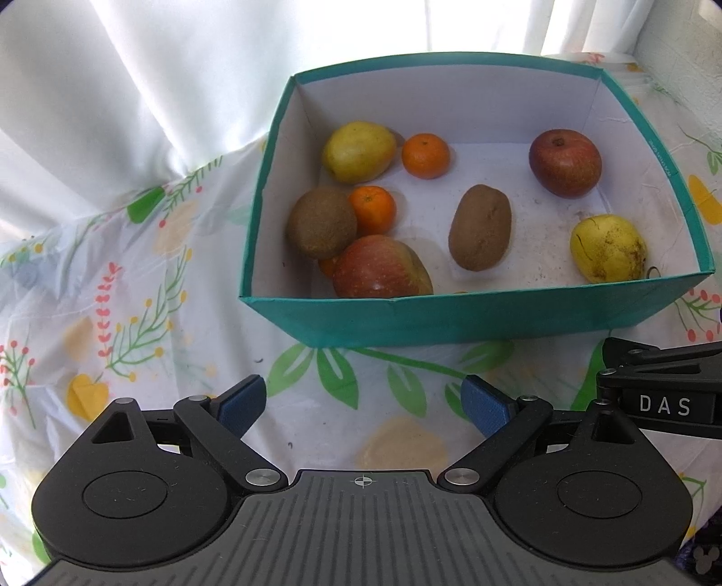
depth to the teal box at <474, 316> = 16.8cm
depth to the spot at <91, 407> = 27.1cm
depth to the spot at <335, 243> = 21.6cm
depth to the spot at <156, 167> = 33.4cm
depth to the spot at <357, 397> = 24.0cm
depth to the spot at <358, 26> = 26.7cm
